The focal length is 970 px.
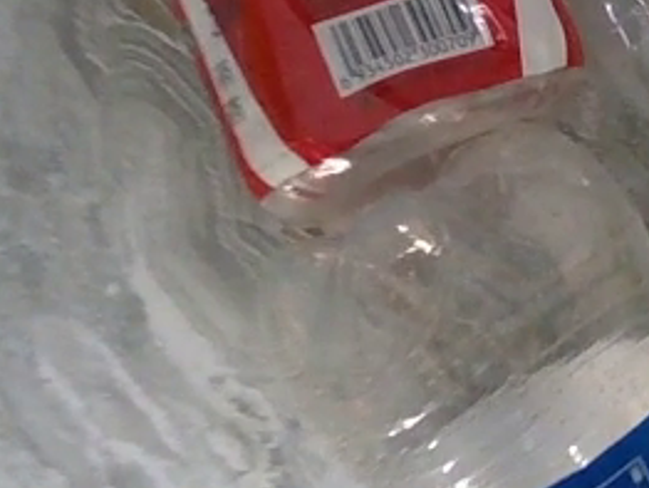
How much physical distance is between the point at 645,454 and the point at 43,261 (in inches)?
4.84

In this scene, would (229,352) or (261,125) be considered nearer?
(261,125)

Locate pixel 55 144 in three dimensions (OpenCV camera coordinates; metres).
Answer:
(-0.052, -0.020, 0.202)

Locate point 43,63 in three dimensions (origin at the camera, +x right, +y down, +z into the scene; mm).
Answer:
(-55, -36, 203)

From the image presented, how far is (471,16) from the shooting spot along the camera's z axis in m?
0.142

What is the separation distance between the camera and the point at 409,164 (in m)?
0.141

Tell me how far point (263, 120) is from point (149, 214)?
63 millimetres

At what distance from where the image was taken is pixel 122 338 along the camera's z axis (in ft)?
0.652

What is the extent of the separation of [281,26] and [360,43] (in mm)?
11

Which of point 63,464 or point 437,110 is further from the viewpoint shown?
point 63,464

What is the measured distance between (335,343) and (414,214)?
22 mm

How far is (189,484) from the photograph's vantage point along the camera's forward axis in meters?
0.196

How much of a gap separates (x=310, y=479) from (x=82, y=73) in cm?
9.3

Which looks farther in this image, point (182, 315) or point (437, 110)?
point (182, 315)

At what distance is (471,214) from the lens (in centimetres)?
13.9

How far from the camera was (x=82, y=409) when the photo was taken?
0.651 feet

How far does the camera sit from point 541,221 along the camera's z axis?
0.138 m

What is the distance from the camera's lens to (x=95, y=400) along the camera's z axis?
198 millimetres

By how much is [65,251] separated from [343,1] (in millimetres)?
88

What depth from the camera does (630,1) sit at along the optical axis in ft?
0.498

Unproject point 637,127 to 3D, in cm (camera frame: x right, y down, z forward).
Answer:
(6.5, -2.4, 19.4)
